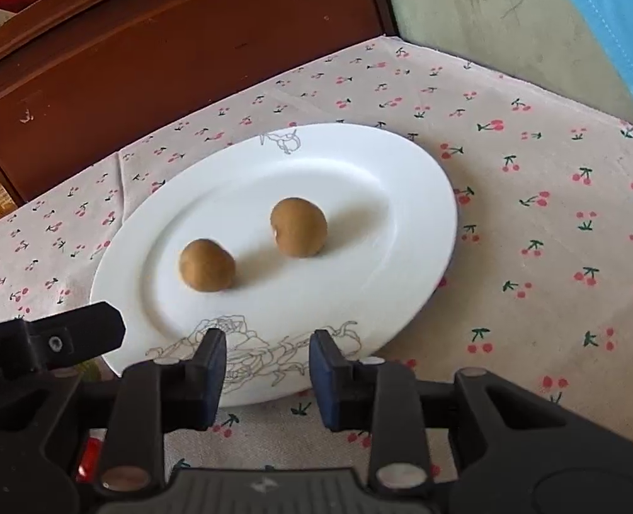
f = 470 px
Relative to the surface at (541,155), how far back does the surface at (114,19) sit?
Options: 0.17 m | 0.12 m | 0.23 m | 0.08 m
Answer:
0.12 m
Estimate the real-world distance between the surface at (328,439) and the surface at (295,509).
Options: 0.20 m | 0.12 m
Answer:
0.12 m
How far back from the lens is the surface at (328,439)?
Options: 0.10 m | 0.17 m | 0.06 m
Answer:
0.17 m
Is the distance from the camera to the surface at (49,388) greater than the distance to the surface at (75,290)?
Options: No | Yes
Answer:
No
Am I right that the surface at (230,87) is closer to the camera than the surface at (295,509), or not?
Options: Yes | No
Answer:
No
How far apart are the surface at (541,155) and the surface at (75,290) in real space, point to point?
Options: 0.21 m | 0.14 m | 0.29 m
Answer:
0.29 m
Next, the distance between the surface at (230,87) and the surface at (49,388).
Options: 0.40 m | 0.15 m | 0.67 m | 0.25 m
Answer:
0.40 m
